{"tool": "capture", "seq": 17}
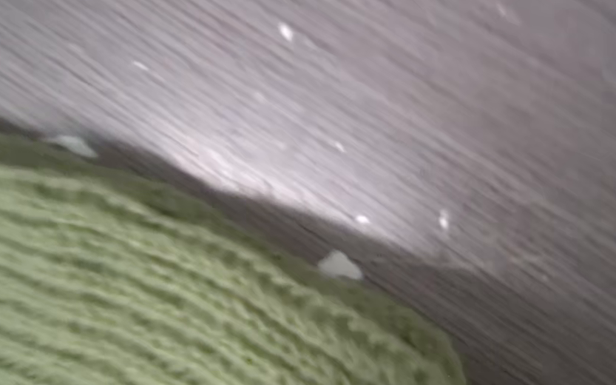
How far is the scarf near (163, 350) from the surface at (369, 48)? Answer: 0.083 m or so.
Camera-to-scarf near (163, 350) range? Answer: Roughly 0.128 m.
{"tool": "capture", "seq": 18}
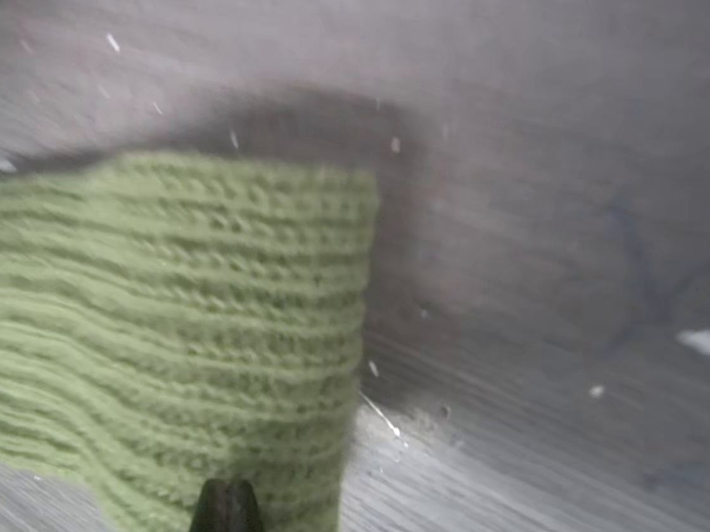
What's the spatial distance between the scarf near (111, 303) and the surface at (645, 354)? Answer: ~0.130 m
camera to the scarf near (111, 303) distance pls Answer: It's about 0.098 m away.
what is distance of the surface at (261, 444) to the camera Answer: Maybe 0.093 m.
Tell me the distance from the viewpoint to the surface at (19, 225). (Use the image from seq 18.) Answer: Somewhere near 0.115 m.
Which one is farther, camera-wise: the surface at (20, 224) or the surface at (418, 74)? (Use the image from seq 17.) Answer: Looks like the surface at (20, 224).
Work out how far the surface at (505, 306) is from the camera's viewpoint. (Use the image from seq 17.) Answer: 0.104 m from the camera.
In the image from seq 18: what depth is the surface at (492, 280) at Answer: 0.122 m, roughly.
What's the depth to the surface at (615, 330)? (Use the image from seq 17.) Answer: Roughly 0.095 m from the viewpoint.
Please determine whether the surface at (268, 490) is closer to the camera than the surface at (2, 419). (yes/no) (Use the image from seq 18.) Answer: Yes.
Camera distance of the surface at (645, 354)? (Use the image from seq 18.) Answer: Roughly 0.121 m from the viewpoint.
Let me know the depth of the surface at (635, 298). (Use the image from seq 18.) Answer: It's about 0.119 m away.
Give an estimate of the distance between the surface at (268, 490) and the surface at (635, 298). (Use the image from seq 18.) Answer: Roughly 0.094 m in a straight line.
